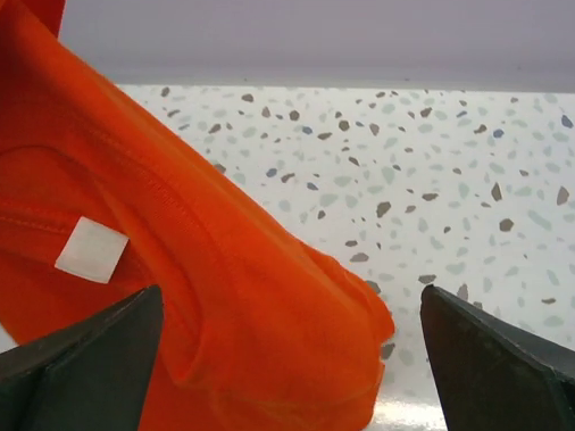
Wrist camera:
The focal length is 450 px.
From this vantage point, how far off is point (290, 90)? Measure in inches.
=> I'd estimate 25.6in.
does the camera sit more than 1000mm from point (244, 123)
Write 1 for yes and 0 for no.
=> 0
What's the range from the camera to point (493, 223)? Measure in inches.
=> Close to 20.0in.
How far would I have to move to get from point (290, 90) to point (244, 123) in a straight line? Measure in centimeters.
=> Roughly 8.4cm.
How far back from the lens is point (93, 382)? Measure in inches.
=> Looks like 3.8in.
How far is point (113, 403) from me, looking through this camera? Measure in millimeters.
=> Roughly 107mm from the viewpoint.
